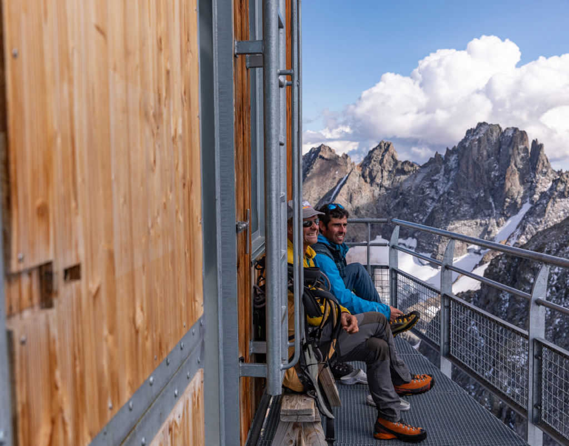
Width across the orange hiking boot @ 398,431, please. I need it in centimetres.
It measures about 10.1 cm.

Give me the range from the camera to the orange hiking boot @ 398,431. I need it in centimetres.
421.0 cm from the camera.

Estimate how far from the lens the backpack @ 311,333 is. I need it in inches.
Roughly 158.5 in from the viewpoint.

